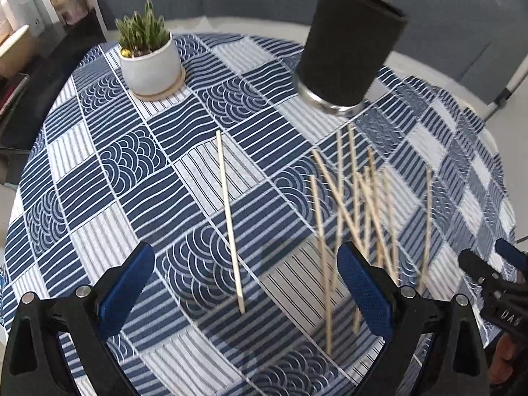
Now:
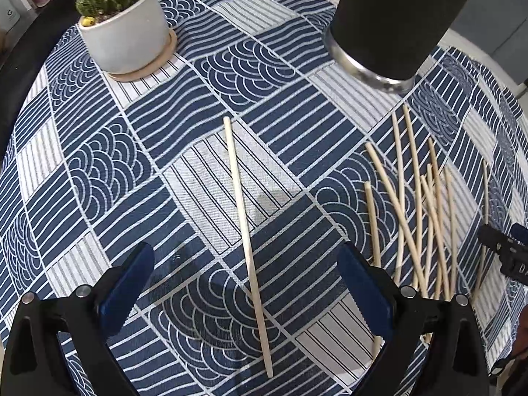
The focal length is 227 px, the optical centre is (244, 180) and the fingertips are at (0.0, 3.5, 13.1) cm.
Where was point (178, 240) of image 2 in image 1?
[182, 205]
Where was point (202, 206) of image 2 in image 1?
[199, 185]
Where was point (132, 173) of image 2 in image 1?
[152, 163]
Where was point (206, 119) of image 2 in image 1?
[204, 131]
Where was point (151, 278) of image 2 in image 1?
[160, 232]
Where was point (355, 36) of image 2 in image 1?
[313, 75]
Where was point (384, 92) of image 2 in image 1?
[334, 116]
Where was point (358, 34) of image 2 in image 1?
[315, 73]
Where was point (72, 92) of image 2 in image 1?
[102, 103]
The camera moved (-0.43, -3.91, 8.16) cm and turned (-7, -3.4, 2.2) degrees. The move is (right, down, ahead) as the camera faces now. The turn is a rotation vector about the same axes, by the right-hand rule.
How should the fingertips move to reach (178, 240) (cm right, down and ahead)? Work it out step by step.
In image 1: (182, 205)
Lens distortion: small
Corrected for the turn = (182, 205) rotated by (7, 3.4, -2.2) degrees = (197, 179)
Disparity in y = 179 - 240 = -61 px
Pixels from centre = 179 - 180 = -1 px
Depth = (focal length * move down - pixels from centre * move ahead) / disparity = (227 * (-3.91) - (-1) * 8.16) / (-61) = (-887.57 - (-8.16)) / (-61) = -879.41 / (-61) = 14.4 cm
Right of the camera ~ -4.4 cm
Down from the camera ~ 4.0 cm
From the fingertips = (right, down, depth) - fingertips = (-4.4, 4.0, 14.4) - (0.0, 3.5, 13.1) = (-4.4, 0.5, 1.3) cm
Between the fingers? maybe
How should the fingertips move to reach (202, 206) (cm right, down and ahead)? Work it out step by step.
In image 1: (199, 185)
Lens distortion: small
Corrected for the turn = (199, 185) rotated by (7, 3.4, -2.2) degrees = (212, 159)
Disparity in y = 159 - 206 = -47 px
Pixels from centre = 159 - 180 = -21 px
Depth = (focal length * move down - pixels from centre * move ahead) / disparity = (227 * (-3.91) - (-21) * 8.16) / (-47) = (-887.57 - (-171.36)) / (-47) = -716.21 / (-47) = 15.2 cm
Right of the camera = (x - centre x) * depth / focal length = (202 - 244) * 15.2 / 227 = -2.8 cm
Down from the camera = (y - centre y) * depth / focal length = (206 - 180) * 15.2 / 227 = 1.7 cm
From the fingertips = (right, down, depth) - fingertips = (-2.8, 1.7, 15.2) - (0.0, 3.5, 13.1) = (-2.8, -1.8, 2.1) cm
Between the fingers? no
